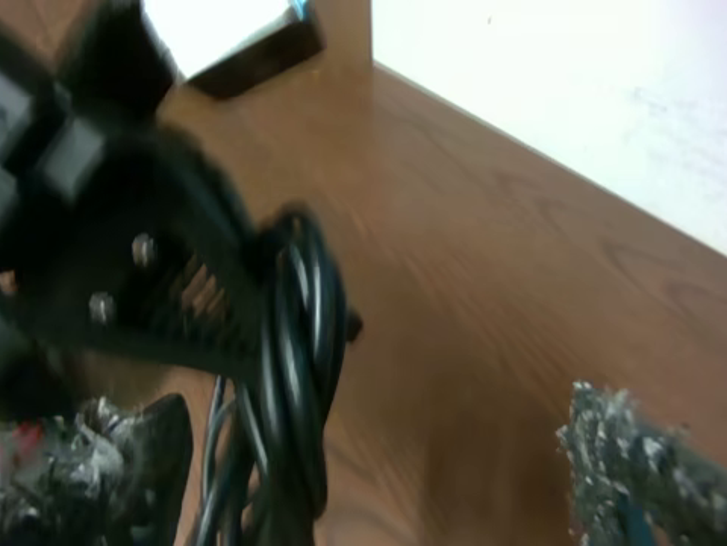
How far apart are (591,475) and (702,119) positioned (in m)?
0.659

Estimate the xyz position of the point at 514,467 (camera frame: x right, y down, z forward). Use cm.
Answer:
(13.7, 17.6, 44.2)

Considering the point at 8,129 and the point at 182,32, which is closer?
the point at 8,129

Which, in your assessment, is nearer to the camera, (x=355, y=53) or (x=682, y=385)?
(x=682, y=385)

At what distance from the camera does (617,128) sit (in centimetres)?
67.9

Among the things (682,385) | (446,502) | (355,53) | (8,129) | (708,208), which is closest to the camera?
(8,129)

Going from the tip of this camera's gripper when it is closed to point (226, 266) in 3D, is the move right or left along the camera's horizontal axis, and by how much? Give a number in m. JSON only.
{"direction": "left", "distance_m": 0.041}

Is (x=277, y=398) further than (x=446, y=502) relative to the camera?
No

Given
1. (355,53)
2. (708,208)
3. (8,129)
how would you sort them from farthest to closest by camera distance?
(355,53) → (708,208) → (8,129)

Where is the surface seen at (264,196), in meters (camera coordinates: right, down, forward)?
(-0.153, -0.118, 0.761)

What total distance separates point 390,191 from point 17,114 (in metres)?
0.659

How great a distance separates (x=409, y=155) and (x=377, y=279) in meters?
0.298

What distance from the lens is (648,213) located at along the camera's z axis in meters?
0.689

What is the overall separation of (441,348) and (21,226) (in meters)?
0.465

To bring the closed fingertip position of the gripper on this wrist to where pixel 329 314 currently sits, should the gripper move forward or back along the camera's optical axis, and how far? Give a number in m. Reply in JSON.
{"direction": "forward", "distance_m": 0.032}

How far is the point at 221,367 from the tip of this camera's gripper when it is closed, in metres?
0.065

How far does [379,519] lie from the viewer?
417 millimetres

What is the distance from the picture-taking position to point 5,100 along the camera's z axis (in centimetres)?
11.3

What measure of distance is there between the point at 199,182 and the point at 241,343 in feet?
0.168

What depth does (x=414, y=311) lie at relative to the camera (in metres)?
0.579

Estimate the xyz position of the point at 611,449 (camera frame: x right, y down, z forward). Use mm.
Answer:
(38, 27, 74)

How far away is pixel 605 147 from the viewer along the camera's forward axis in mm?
707

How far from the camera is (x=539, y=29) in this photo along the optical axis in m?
0.719

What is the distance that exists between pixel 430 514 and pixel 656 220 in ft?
1.705

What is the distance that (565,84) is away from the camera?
0.719m

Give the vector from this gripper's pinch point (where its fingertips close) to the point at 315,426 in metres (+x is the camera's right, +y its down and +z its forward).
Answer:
(-0.013, 0.003, 0.025)

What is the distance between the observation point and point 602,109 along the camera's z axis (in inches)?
27.00
